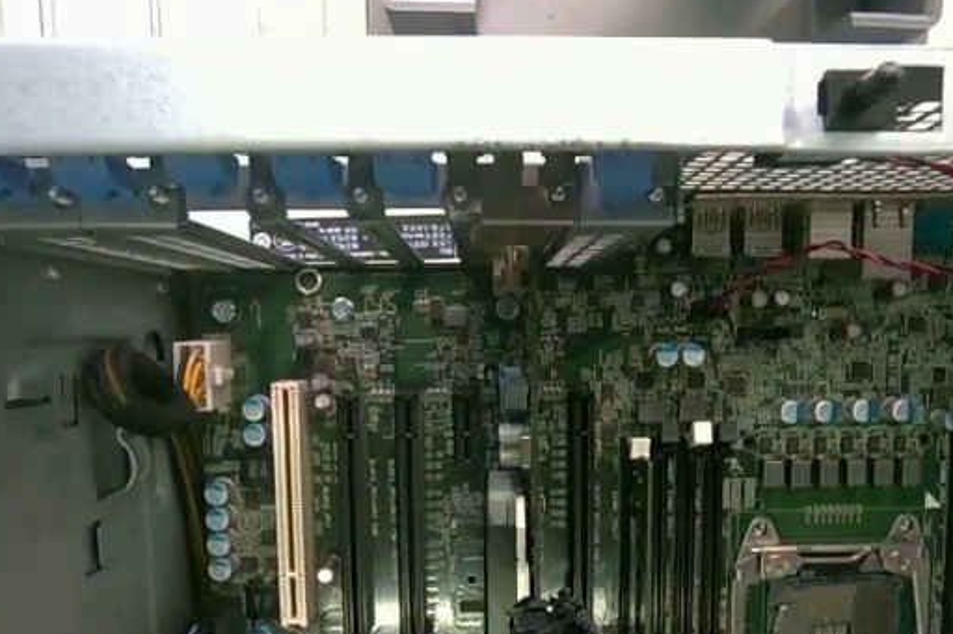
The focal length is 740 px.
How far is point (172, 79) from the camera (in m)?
0.11
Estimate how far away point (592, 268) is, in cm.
26.1
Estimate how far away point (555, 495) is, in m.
0.27
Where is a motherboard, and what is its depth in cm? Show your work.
Location: (685, 450)
Endpoints: (206, 463), (952, 476)
Size in the image = √((952 − 206)² + (476 − 463)²) = 746 px
Physical size ≈ 27.5 cm
Depth = focal length × physical size / size in the image = 740 × 27.5 / 746 = 27.3 cm
